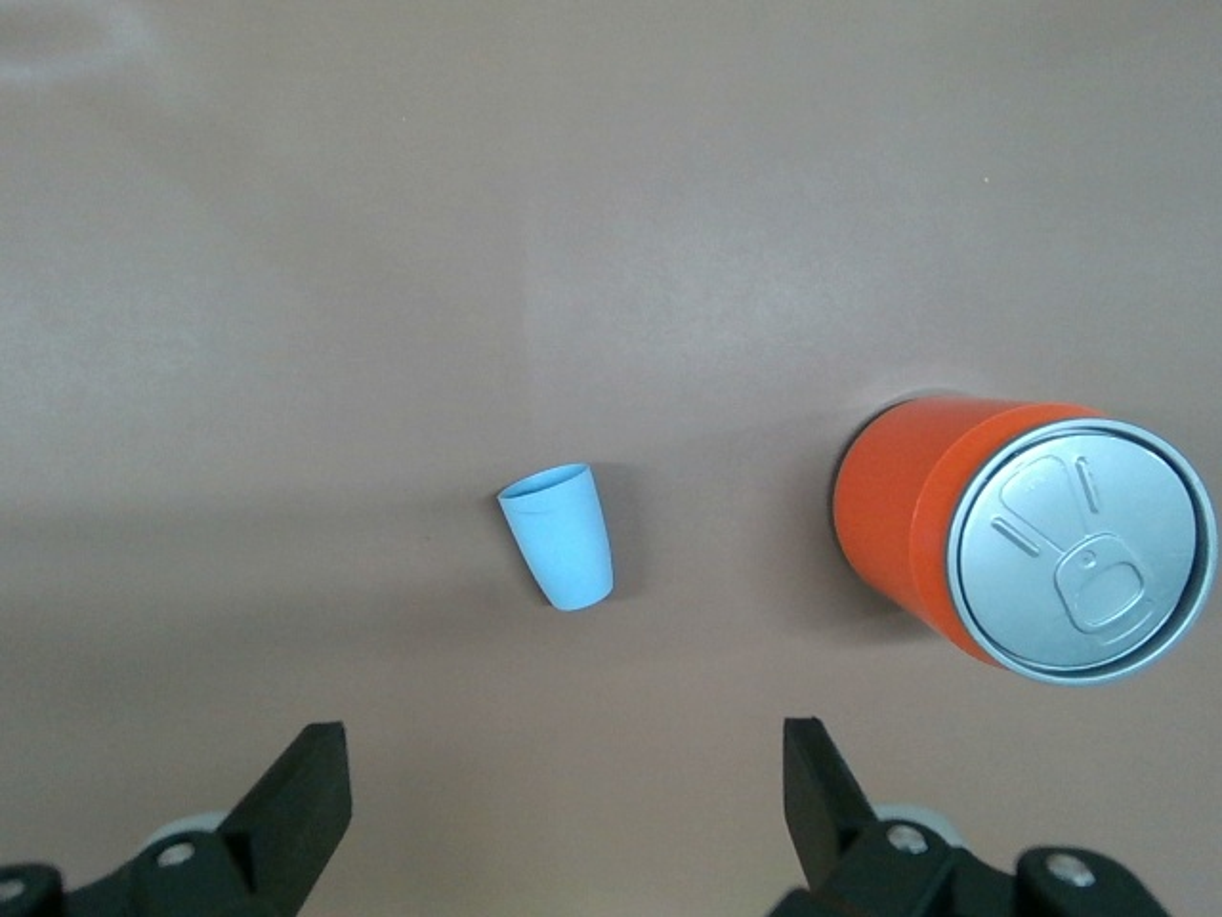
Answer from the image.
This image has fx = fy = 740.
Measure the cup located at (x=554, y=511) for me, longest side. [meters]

Looks like 0.120 meters.

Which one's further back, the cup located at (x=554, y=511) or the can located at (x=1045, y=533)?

The cup is more distant.

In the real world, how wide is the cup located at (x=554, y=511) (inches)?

2.7 inches

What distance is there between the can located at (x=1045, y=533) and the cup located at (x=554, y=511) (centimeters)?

I'd say 33.3 centimeters.

